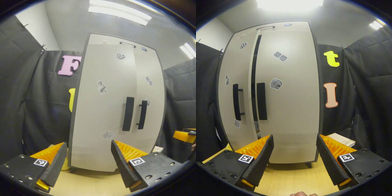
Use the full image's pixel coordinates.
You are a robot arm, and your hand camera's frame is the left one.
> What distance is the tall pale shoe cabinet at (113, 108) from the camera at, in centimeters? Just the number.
38.5
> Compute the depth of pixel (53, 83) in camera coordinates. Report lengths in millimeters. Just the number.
882
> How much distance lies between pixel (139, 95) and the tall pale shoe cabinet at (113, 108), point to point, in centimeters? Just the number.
16.6
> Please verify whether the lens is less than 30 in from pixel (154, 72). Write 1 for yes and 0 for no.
1
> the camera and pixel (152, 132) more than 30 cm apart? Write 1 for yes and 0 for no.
1
